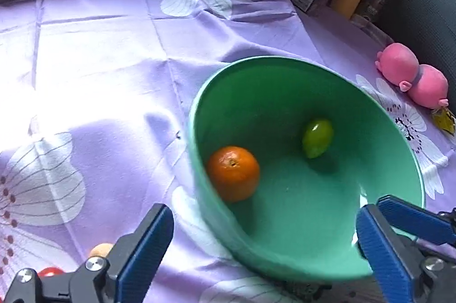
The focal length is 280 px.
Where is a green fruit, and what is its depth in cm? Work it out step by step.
Pixel: (317, 137)
Opposite edges: (307, 157), (326, 119)
Apparent size = sqrt((326 - 307)^2 + (157 - 119)^2) = 42 px
Real size ≈ 4.3 cm
Distance from the camera = focal length * real size / apparent size = 280 * 4.3 / 42 = 28.7 cm
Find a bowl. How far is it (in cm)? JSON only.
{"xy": [380, 111], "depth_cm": 27.1}
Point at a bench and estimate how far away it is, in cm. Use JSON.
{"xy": [88, 58], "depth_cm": 25.9}
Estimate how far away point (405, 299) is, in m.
0.06
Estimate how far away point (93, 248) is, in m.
0.16
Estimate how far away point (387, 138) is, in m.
0.27
